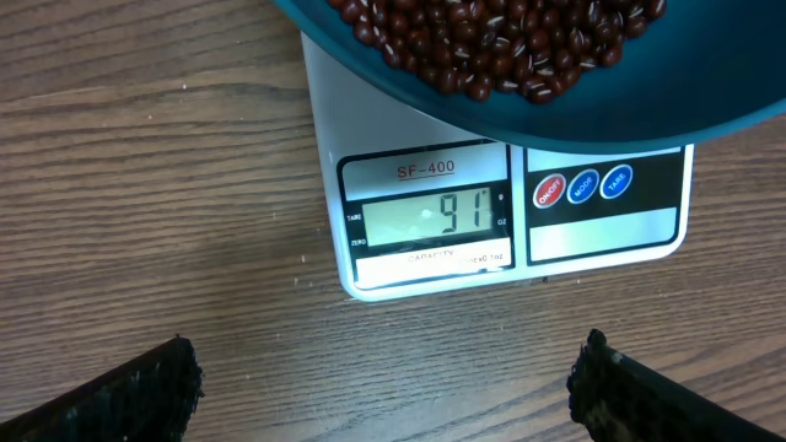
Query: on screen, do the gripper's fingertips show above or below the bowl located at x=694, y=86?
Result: below
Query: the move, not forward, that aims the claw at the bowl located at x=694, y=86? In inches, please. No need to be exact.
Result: right 3, then up 2
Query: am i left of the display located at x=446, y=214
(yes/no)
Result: yes
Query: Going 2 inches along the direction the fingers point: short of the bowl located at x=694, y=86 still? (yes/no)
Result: no
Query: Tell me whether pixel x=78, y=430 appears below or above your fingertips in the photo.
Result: below
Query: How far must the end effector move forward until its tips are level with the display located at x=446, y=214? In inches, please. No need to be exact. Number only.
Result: 3
